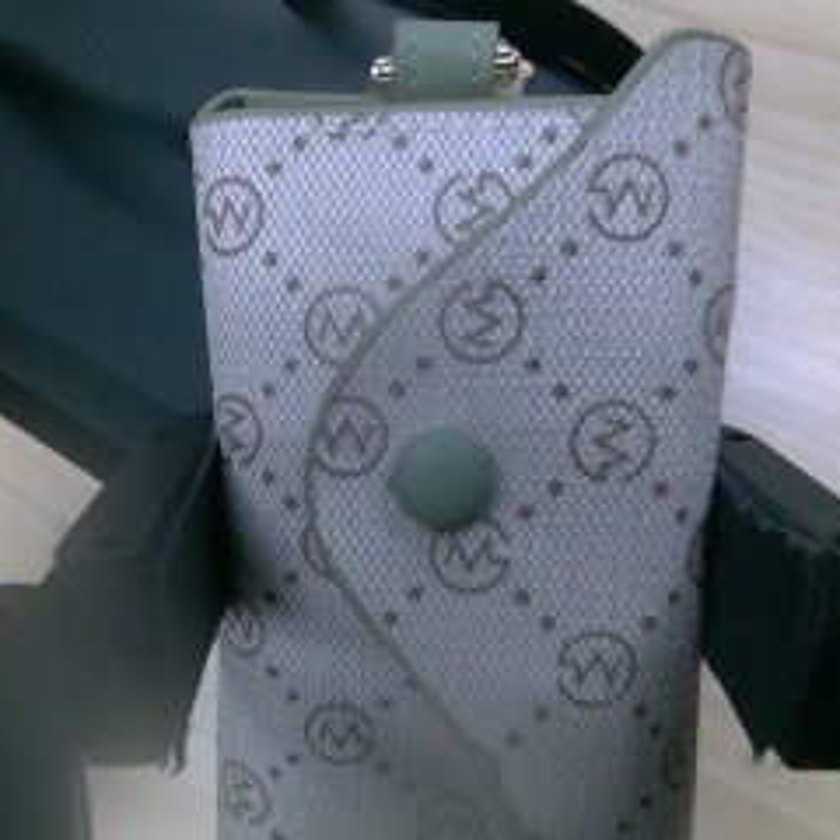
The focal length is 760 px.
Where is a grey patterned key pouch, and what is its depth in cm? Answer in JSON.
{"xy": [474, 460], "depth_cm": 7.7}
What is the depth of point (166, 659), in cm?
7.1
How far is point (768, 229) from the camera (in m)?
0.18
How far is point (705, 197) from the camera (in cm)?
7.2
